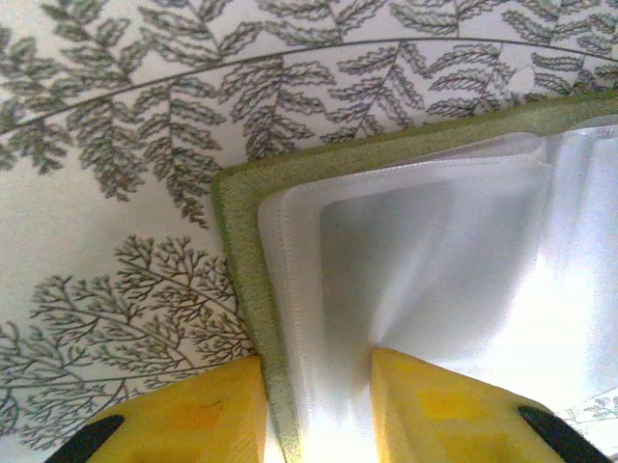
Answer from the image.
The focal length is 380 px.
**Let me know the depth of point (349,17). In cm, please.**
around 6.5 centimetres

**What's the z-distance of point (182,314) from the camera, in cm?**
around 7.9 centimetres

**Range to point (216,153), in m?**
around 0.068 metres

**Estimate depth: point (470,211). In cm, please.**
around 8.9 centimetres

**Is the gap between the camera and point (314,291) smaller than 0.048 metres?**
no

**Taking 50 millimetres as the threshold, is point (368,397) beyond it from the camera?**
yes

